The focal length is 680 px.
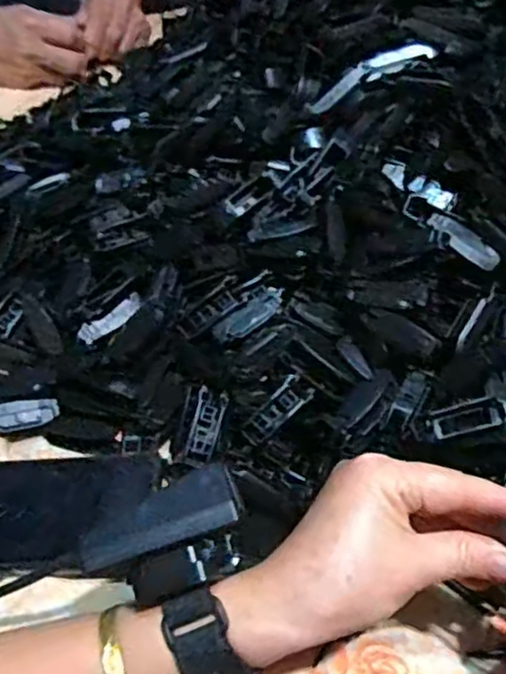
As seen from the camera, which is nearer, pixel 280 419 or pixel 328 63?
pixel 280 419

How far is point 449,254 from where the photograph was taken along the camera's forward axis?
1.353 feet

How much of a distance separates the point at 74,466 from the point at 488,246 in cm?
28.4

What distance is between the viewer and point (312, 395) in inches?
15.90

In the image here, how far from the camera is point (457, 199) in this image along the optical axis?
443mm

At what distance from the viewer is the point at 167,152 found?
0.517m

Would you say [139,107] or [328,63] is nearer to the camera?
[328,63]

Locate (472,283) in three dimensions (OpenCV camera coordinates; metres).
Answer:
(0.132, -0.031, 0.414)

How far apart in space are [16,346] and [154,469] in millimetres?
138

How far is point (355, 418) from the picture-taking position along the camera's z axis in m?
0.385

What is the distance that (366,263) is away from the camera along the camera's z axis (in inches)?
16.75

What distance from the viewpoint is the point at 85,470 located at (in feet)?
1.333

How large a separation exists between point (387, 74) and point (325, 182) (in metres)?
0.089

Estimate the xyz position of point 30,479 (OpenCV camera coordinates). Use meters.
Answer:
(-0.136, 0.088, 0.407)

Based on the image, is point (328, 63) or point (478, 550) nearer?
point (478, 550)

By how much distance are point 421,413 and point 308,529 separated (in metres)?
0.136

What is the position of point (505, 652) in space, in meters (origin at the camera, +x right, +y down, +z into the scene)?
(0.133, 0.166, 0.337)

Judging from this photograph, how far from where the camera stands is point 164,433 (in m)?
0.413

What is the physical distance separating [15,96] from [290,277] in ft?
1.728

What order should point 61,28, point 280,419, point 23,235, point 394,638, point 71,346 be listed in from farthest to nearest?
point 61,28, point 23,235, point 71,346, point 280,419, point 394,638

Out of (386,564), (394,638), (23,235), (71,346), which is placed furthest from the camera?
(23,235)

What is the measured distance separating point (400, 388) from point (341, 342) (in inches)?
2.05

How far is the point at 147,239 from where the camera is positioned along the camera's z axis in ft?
1.620
